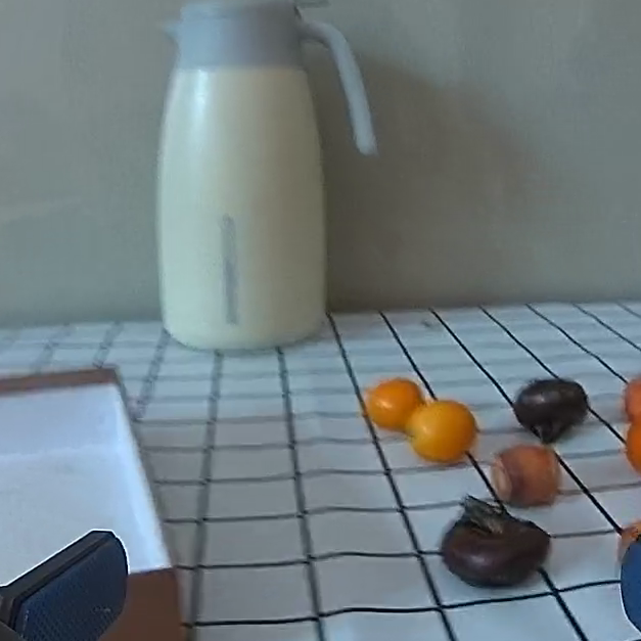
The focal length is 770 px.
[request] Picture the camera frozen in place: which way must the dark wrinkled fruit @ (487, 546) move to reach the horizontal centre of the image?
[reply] left
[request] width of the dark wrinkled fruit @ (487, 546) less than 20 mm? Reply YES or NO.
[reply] NO
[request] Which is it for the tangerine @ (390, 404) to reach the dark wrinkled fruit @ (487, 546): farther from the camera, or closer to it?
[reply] closer
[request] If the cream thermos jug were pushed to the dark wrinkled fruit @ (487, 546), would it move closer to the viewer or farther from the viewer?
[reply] closer
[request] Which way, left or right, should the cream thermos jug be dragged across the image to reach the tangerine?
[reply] right
